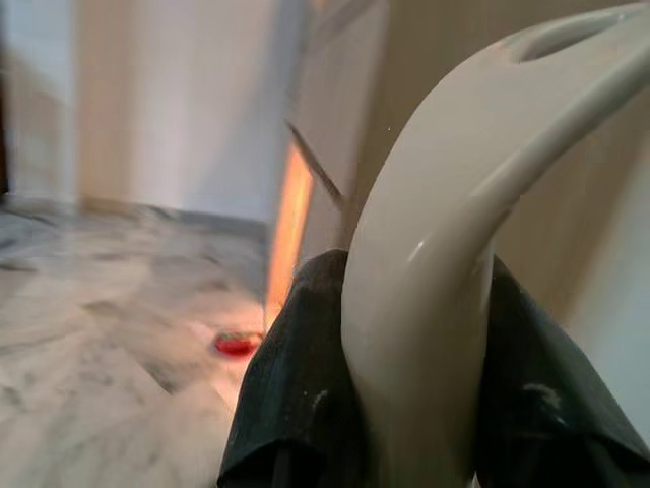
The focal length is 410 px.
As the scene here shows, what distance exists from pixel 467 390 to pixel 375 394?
0.045ft

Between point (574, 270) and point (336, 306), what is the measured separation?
0.934 meters

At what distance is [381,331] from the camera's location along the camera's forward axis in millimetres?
57

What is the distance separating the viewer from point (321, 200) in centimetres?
84.1

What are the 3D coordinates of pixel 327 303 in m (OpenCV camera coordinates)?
(0.001, 0.010, 0.066)

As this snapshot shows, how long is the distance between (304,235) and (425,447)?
89.3cm

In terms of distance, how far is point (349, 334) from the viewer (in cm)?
6.0

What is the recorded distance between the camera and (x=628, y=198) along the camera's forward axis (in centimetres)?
80.9

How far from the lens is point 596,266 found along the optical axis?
849 millimetres

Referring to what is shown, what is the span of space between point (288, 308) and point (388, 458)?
0.027 meters

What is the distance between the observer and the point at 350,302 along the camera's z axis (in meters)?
0.061

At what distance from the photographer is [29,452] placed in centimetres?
91.4

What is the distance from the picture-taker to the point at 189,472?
37.14 inches

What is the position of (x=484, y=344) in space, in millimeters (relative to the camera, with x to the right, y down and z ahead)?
(24, 16, 61)

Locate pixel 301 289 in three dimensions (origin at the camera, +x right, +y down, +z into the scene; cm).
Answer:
(-0.4, 0.9, 7.0)

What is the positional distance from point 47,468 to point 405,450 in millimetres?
1127

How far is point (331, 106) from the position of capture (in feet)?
2.888
